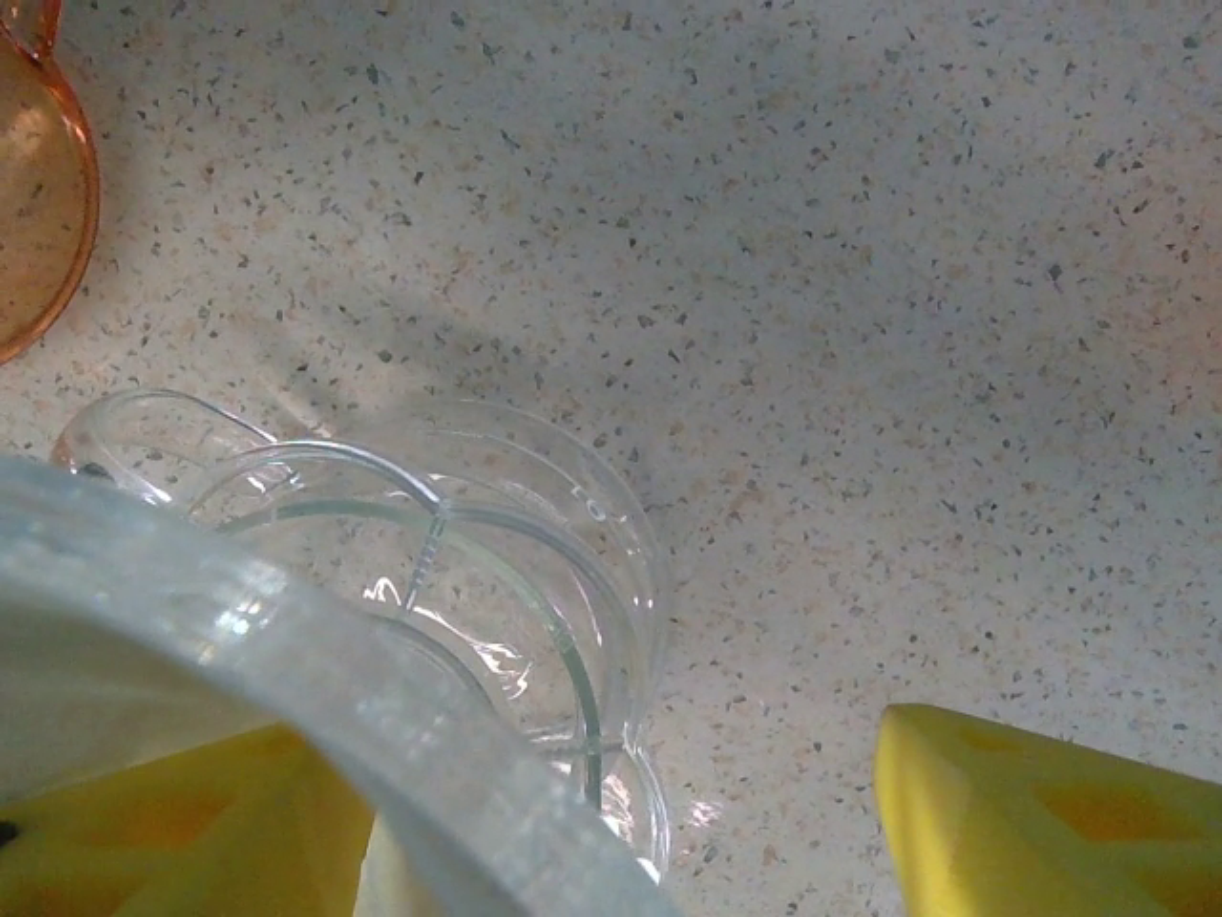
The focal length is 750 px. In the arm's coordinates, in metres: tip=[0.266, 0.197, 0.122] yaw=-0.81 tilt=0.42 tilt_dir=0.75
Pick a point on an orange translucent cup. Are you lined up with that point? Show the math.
Orange translucent cup: at (48, 157)
Going straight down, the gripper lands at: (621, 576)
Gap right in the image: about -0.149 m
Gap up in the image: about 0.114 m
Image right, in the arm's axes = (cos(yaw), sin(yaw)) = (cos(-0.81), sin(-0.81)) = (0.689, -0.724)
Image up, in the arm's axes = (-sin(yaw), cos(yaw)) = (0.724, 0.689)
Move = gap right * image right + gap up * image up = -0.149 * (0.689, -0.724) + 0.114 * (0.724, 0.689) = (-0.020, 0.186) m
Goal = tip + move = (0.266, 0.197) + (-0.020, 0.186) = (0.246, 0.383) m
Length of the move = sqrt((-0.020)^2 + 0.186^2) = 0.187 m
Lined up (within 0.02 m)? 0.187 >= 0.02, so no
